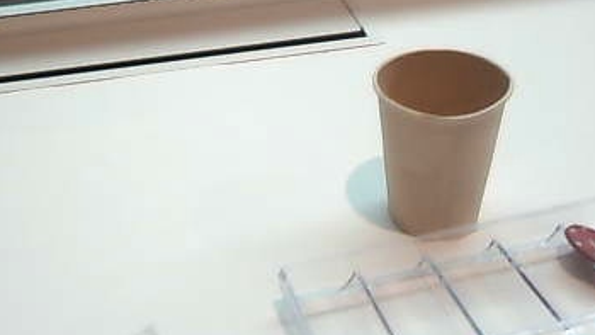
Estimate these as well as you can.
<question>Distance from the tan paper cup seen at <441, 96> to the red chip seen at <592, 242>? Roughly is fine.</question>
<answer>4 inches</answer>
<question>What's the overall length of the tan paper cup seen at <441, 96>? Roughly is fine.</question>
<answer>4 inches</answer>
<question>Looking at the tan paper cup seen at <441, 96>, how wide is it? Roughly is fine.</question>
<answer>2 inches</answer>
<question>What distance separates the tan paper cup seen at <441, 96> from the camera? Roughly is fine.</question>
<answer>18 inches</answer>
